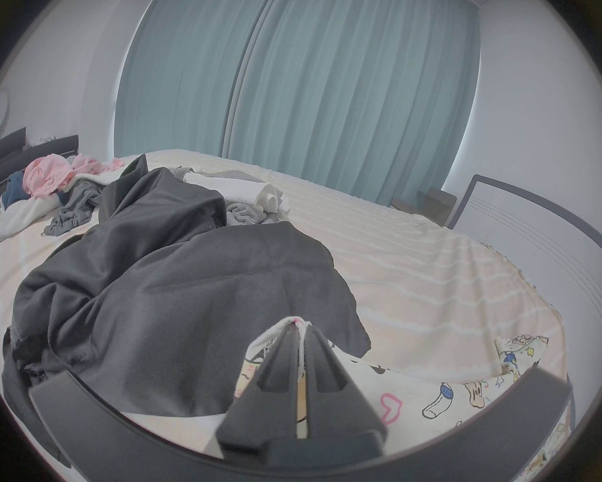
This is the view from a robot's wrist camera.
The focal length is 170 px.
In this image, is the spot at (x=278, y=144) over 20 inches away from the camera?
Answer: Yes
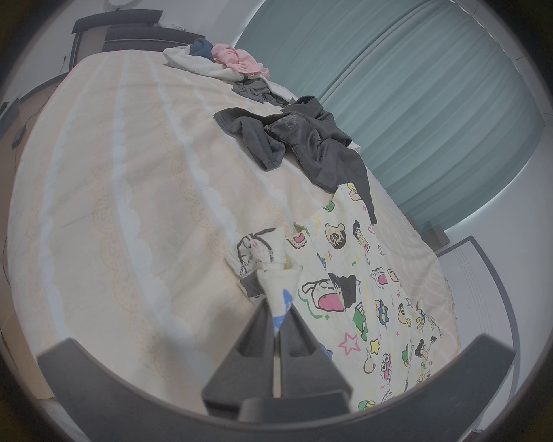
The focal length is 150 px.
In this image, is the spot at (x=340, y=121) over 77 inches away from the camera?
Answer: No
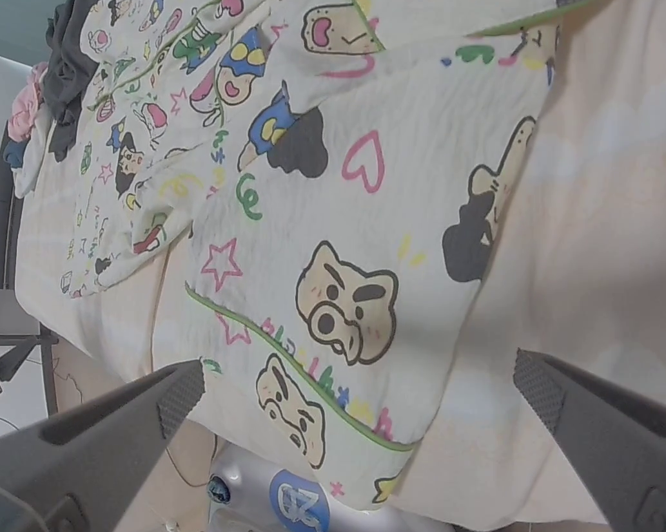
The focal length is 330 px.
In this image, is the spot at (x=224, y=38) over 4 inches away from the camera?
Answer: Yes
